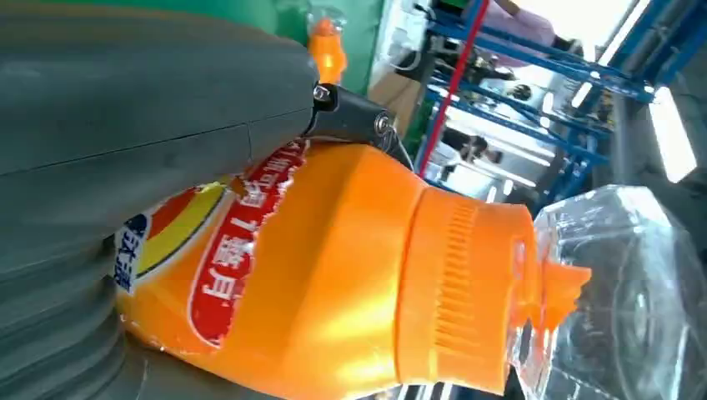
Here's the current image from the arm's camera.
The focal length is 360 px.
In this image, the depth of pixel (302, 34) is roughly 585 millimeters.
